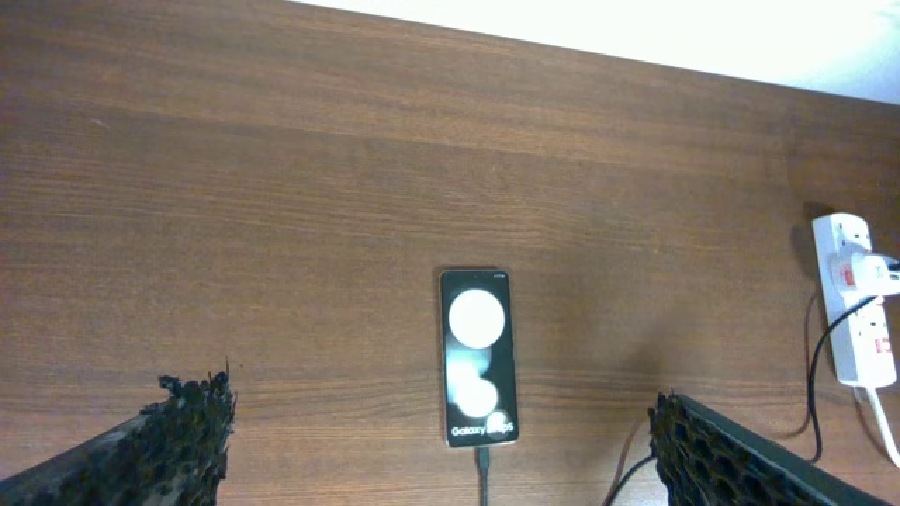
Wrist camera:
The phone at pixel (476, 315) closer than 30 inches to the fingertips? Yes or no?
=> yes
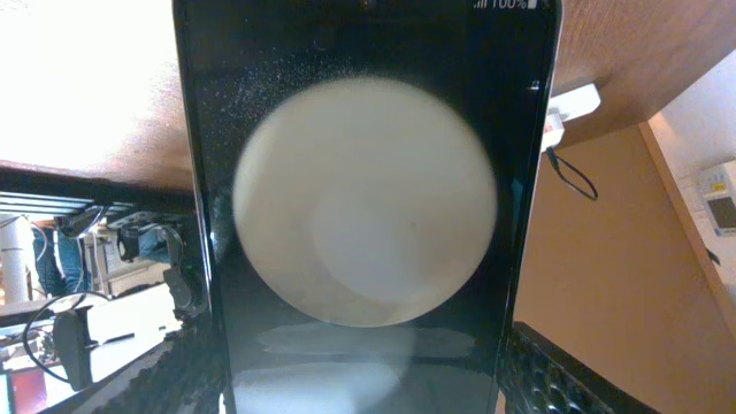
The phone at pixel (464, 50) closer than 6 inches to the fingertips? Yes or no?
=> yes
